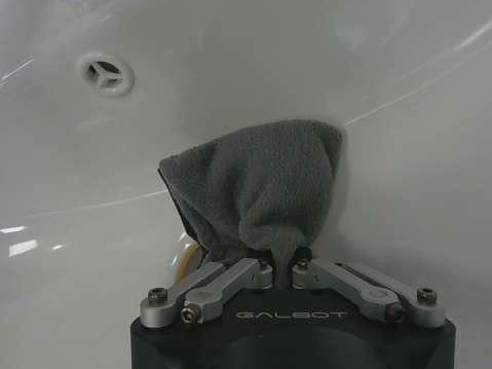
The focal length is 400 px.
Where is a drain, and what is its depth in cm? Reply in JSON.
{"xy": [106, 72], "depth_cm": 21.5}
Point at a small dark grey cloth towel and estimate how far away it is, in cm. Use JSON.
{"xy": [253, 189], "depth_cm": 18.5}
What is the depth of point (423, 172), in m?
0.184
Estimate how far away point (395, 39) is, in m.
0.182
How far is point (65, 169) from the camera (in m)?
0.269
